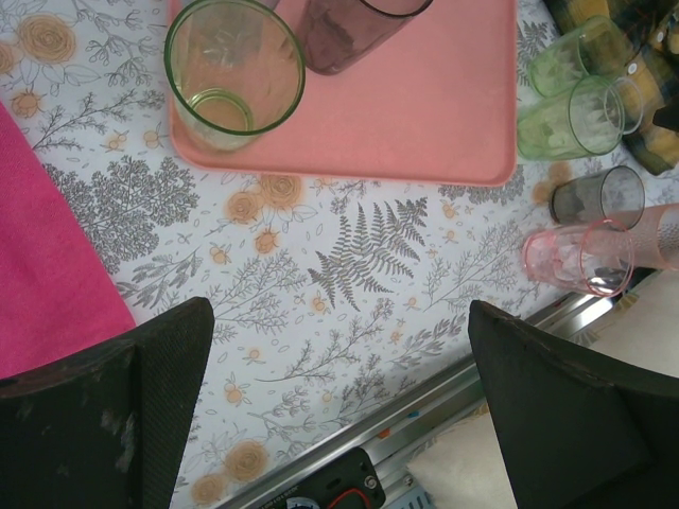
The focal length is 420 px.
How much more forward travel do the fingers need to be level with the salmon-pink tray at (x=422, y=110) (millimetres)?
Close to 332 mm.
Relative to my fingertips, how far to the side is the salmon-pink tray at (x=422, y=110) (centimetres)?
Best guess: 9.0 cm to the right.
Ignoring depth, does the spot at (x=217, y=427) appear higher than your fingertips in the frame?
No.
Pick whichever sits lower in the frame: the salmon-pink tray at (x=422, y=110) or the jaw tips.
In the frame, the jaw tips appear lower than the salmon-pink tray at (x=422, y=110).
